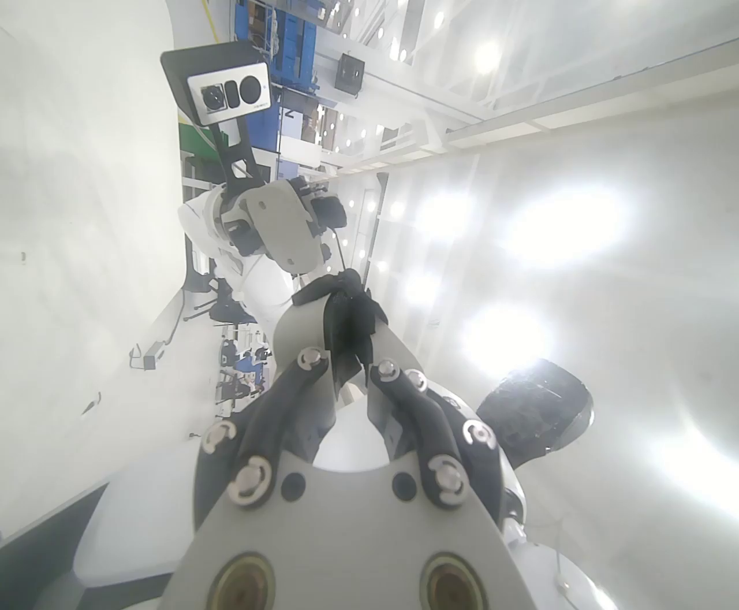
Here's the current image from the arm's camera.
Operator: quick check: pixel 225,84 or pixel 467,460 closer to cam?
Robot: pixel 467,460
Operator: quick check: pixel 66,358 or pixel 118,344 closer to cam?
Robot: pixel 66,358
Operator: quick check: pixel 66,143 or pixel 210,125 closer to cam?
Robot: pixel 210,125
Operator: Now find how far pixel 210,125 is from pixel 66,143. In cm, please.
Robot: 22.3 centimetres
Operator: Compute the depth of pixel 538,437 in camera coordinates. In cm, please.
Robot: 52.4 centimetres
